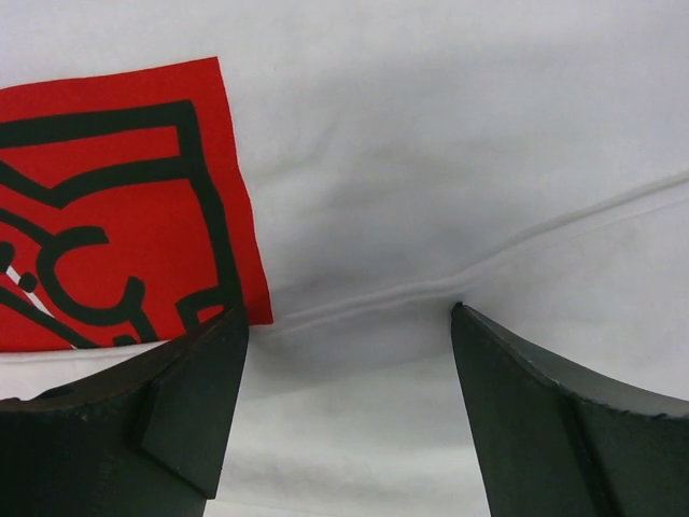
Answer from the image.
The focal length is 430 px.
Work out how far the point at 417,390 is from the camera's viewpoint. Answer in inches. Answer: about 6.5 inches
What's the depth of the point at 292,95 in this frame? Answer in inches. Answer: about 5.1 inches
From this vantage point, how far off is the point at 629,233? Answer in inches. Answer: about 5.4 inches
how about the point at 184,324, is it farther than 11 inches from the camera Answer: no
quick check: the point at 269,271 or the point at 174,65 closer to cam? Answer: the point at 174,65
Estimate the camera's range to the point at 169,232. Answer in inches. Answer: about 5.8 inches
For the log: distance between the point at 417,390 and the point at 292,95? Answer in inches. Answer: about 4.5 inches
